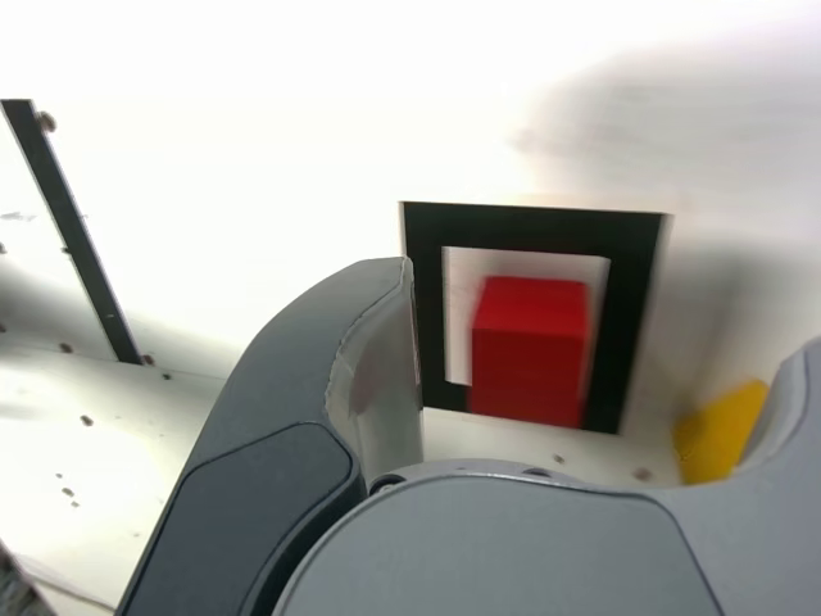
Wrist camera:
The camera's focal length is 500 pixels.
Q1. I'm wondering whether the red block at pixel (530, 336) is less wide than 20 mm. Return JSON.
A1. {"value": false}

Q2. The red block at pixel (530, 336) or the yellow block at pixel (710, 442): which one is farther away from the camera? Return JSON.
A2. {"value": "yellow block"}

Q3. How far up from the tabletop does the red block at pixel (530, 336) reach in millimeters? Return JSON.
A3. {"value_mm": 40}

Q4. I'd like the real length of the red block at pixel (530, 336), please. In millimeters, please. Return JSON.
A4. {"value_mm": 54}

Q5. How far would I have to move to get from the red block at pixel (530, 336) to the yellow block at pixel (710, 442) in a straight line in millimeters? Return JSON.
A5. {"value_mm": 95}

